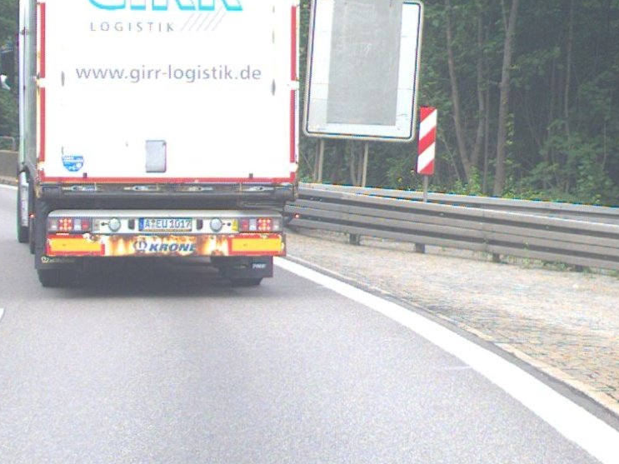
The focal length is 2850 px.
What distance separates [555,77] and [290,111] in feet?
106

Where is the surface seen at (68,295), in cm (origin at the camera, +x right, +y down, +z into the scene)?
(-235, 62, 2801)

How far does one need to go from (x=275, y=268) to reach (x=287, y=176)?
2602 millimetres

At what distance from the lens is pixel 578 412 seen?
53.1ft

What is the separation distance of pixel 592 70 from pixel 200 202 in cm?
3643

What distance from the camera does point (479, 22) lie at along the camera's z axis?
181 feet

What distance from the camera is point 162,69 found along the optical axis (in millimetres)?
27001

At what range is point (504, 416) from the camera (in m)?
16.0

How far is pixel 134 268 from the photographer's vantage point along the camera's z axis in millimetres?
27175

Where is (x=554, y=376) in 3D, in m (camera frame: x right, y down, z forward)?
(1.60, 0.94, 18.57)

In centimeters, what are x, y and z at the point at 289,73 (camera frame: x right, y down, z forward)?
(-19, -150, 2711)

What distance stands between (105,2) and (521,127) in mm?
31492

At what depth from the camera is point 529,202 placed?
156ft

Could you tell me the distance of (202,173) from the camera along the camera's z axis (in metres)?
27.0

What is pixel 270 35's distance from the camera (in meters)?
27.1

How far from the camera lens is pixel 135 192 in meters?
27.2
